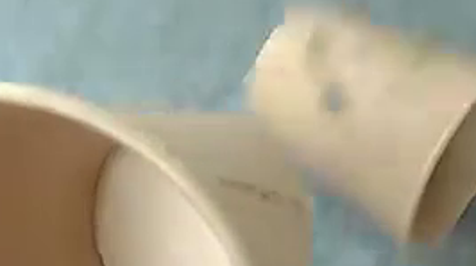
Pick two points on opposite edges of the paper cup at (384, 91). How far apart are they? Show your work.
Physical span ≈ 6.0 cm
Edges: (336, 188), (411, 38)
Apparent span = √((411 - 336)² + (188 - 38)²) = 168 px
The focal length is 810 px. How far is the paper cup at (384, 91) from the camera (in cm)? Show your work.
Distance from the camera = focal length · physical span / apparent span = 810 · 6.0 / 168 = 28.9 cm
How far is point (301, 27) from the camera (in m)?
0.295
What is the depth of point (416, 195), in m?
0.260
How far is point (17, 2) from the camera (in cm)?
36.8
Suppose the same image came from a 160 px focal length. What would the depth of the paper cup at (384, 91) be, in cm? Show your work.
Distance from the camera = focal length · physical span / apparent span = 160 · 6.0 / 168 = 5.7 cm
